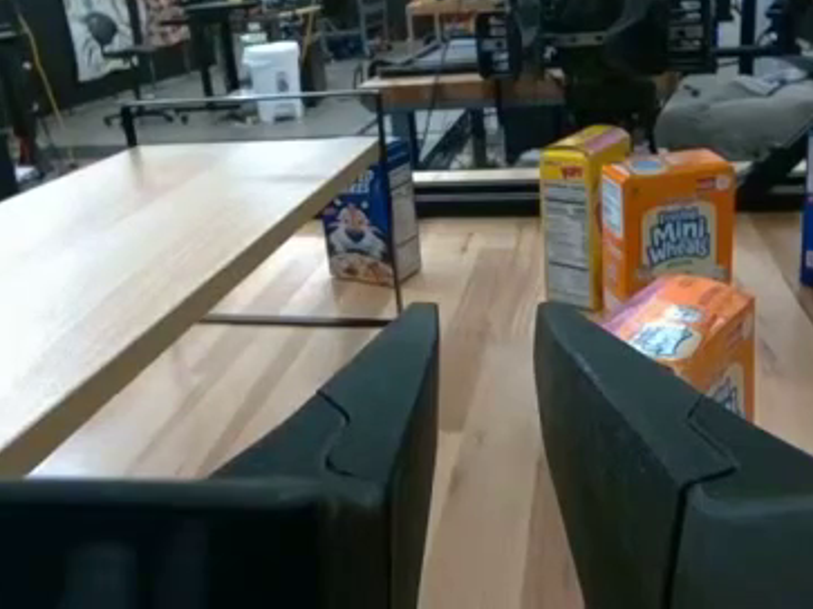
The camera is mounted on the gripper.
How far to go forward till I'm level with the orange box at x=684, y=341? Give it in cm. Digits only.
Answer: 12.8
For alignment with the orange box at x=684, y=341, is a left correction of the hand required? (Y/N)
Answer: N.
